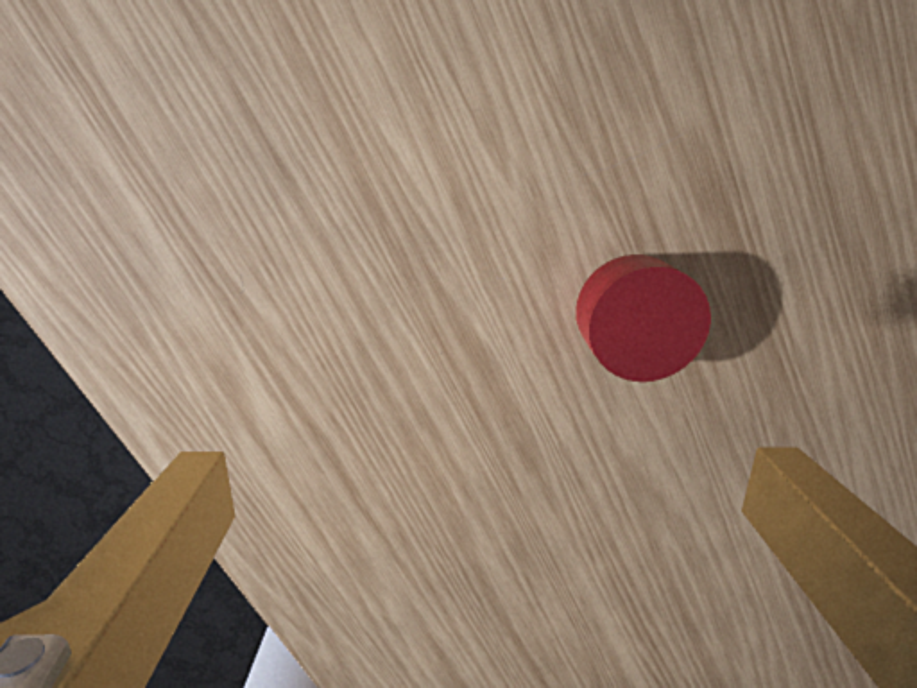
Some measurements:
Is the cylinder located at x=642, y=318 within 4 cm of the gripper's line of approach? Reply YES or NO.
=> NO
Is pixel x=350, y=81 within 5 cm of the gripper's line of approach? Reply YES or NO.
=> NO
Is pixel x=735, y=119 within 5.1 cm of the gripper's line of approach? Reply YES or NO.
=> NO
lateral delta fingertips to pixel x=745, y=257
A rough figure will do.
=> right: 12 cm
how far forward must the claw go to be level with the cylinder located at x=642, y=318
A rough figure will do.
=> 11 cm
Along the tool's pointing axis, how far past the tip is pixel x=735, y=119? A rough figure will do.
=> 13 cm
